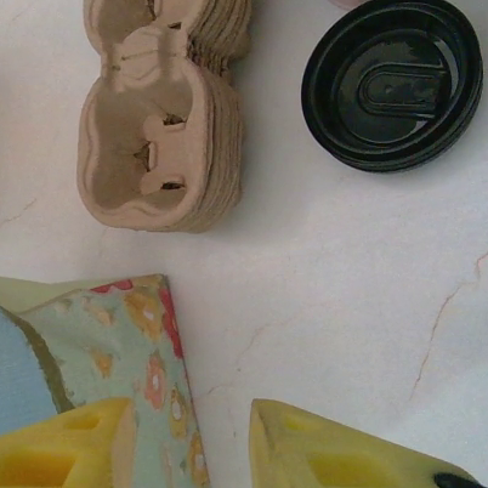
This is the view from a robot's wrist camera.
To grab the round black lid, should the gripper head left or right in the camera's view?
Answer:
Right
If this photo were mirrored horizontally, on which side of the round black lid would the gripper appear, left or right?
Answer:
Right
